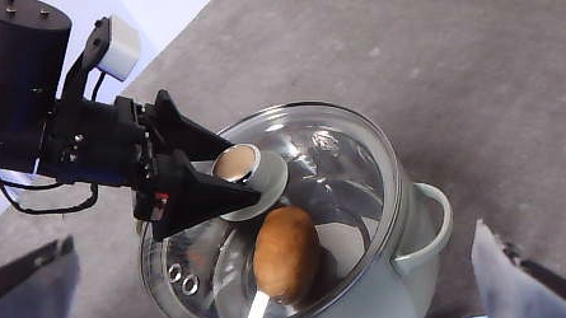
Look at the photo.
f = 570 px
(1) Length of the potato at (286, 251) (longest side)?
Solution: 8.7 cm.
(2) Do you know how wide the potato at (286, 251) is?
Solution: 5.6 cm.
